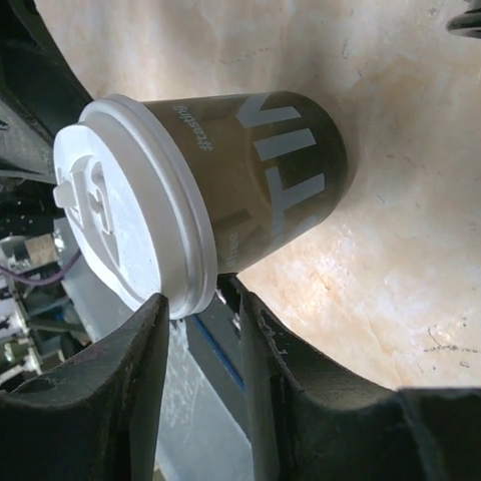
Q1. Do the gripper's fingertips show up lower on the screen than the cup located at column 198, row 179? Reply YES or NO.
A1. YES.

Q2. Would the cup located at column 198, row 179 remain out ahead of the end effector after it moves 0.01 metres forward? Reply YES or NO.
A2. YES.

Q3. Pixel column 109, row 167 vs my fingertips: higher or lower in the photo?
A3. Higher.

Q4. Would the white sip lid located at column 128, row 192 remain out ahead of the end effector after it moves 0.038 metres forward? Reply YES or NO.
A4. NO.

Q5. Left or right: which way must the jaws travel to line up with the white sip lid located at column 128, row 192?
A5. left

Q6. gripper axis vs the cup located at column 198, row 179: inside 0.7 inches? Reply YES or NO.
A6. NO.

